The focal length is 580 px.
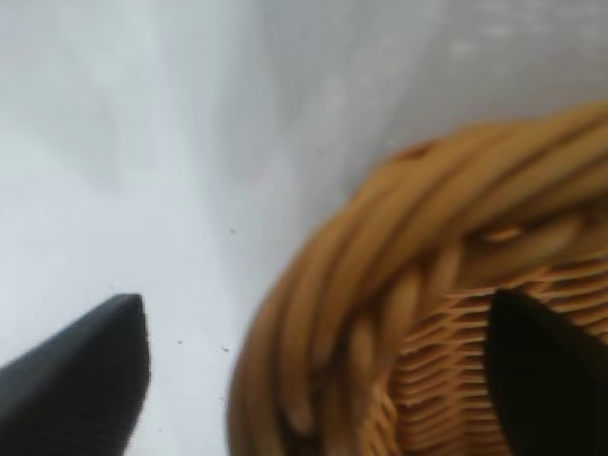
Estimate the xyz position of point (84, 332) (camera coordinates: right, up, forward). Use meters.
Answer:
(-0.037, -0.018, 0.101)

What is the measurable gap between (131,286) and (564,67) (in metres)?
0.139

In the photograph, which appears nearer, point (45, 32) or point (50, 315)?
point (45, 32)

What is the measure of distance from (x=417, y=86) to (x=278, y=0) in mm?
44

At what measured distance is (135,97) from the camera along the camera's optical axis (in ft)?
0.492

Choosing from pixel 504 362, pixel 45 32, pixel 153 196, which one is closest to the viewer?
pixel 504 362

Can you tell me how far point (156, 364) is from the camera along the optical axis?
18.6 cm

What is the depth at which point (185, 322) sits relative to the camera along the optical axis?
7.11 inches

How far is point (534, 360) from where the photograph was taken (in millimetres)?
101

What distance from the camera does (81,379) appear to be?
95 mm

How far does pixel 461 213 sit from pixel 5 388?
0.066 m

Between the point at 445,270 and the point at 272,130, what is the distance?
96 mm

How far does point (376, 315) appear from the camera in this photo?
0.072 metres

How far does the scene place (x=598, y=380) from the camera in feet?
0.268

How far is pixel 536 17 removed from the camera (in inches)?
6.05

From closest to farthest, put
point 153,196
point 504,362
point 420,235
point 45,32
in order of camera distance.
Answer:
point 420,235
point 504,362
point 45,32
point 153,196

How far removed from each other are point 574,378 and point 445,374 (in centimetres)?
9.3

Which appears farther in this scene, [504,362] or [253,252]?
[253,252]

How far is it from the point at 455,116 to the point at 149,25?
8.5 centimetres

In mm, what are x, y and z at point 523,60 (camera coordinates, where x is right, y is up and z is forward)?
(61, 46, 158)

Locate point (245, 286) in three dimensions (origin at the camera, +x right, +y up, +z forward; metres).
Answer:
(-0.018, -0.018, 0.178)

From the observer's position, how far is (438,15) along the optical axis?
0.493ft

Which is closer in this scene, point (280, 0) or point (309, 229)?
point (280, 0)
